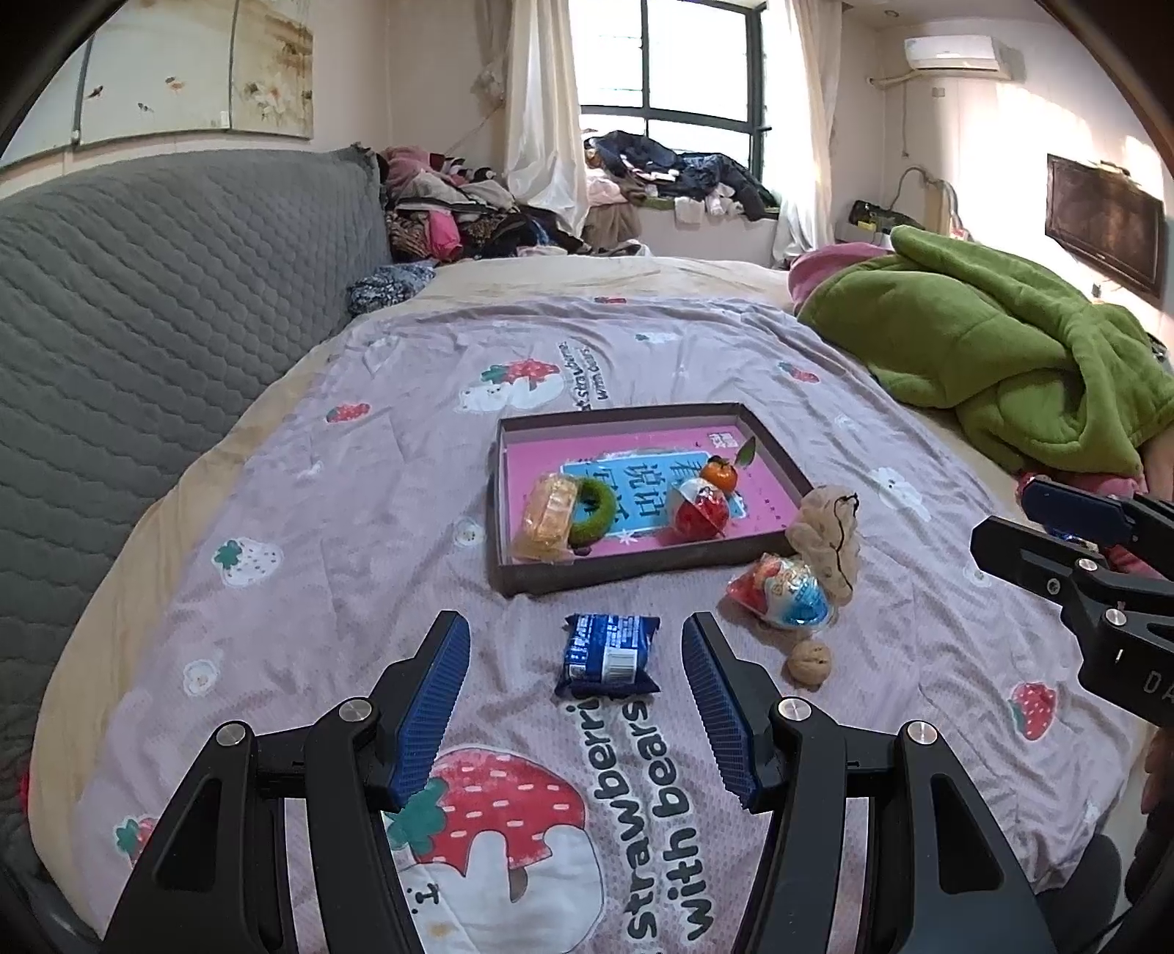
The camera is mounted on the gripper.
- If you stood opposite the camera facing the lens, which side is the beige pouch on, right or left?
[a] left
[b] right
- [a] left
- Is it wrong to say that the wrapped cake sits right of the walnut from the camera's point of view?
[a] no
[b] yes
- [b] yes
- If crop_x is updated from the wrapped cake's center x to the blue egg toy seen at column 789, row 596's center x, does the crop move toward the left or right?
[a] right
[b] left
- [a] right
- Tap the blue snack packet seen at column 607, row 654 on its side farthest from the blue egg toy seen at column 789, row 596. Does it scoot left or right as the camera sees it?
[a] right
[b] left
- [a] right
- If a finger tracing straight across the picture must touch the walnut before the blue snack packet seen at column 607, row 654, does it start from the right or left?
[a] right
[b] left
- [a] right
